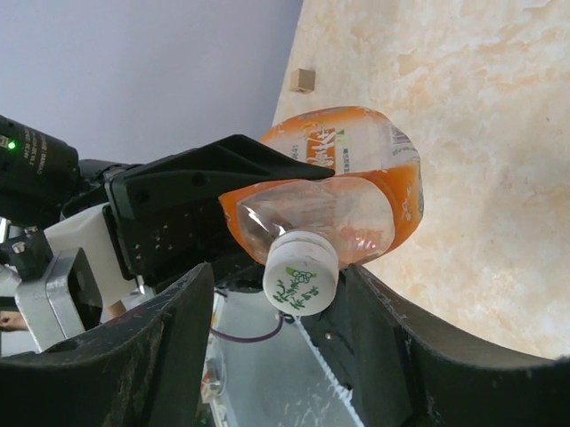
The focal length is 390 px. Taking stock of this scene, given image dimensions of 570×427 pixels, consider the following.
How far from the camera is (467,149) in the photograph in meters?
0.364

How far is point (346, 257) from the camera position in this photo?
7.04 inches

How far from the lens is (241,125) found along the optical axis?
0.808 m

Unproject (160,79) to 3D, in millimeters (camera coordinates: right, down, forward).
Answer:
(-228, -246, 709)

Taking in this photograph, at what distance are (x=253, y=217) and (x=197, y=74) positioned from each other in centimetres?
61.6

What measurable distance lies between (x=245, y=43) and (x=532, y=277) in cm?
63.6

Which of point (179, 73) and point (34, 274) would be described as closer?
point (34, 274)

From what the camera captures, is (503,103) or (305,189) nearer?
(305,189)

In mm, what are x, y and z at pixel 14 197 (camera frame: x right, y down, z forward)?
(-166, -10, 236)

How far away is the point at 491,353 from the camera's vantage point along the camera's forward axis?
0.220ft

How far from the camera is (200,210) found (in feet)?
0.818

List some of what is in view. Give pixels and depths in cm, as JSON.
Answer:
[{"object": "cap", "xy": [300, 274], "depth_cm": 14.9}]

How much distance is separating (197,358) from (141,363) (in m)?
0.049

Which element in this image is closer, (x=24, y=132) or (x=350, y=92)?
(x=24, y=132)

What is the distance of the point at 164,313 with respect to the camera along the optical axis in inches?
3.66

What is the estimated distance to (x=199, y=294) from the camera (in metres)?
0.118

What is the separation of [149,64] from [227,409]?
744mm

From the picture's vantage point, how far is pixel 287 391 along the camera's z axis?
631 millimetres
